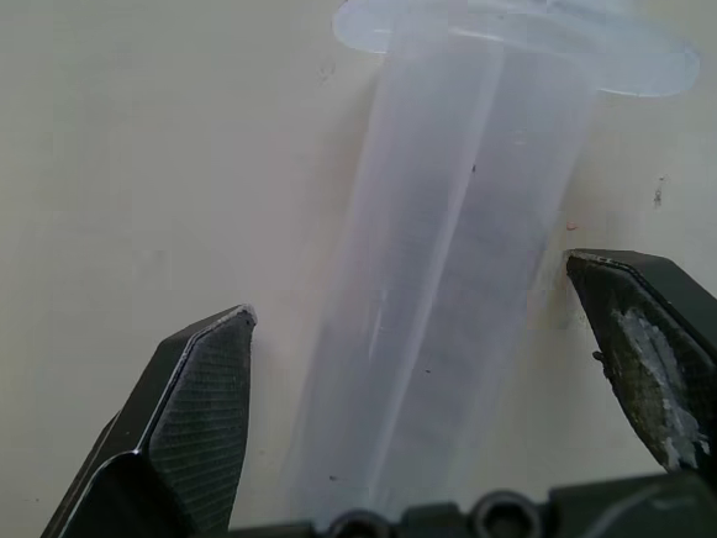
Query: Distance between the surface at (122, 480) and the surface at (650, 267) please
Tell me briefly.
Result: The surface at (122, 480) and the surface at (650, 267) are 7.9 centimeters apart.
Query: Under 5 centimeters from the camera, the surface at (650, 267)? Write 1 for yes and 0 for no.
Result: 0
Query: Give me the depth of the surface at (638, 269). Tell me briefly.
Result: In camera coordinates, the surface at (638, 269) has a depth of 7.4 centimeters.
